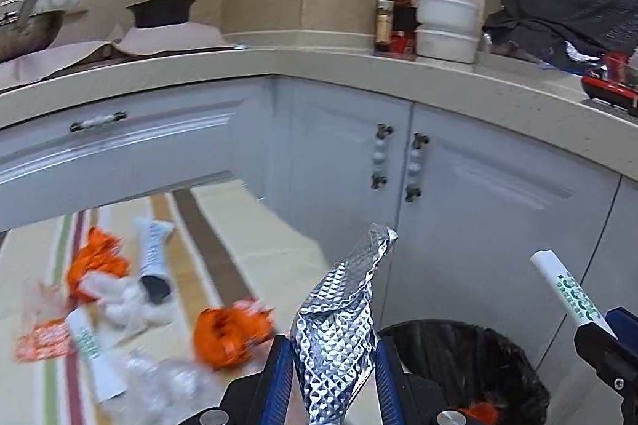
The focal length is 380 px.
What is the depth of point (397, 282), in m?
0.731
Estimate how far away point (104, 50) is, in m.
0.570
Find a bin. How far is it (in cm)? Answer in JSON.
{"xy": [464, 357], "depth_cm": 53.5}
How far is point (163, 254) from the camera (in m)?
0.318
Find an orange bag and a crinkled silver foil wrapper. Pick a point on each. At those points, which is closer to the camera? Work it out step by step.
Orange bag: at (227, 335), depth ≈ 23.8 cm
Crinkled silver foil wrapper: at (338, 332), depth ≈ 12.4 cm
Compare the depths: 12.4 < 23.8
Closer: crinkled silver foil wrapper
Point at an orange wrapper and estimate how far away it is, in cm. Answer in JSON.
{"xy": [45, 338], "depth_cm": 23.0}
